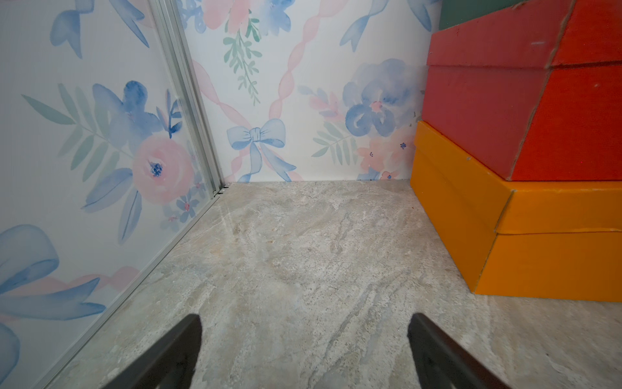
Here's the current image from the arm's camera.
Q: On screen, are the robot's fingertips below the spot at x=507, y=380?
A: no
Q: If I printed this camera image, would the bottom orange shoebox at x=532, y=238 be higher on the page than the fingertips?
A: yes
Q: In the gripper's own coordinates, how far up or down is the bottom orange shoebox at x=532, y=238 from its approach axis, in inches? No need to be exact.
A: 1 inch down
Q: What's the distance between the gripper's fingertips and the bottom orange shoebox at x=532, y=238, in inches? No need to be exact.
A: 8 inches
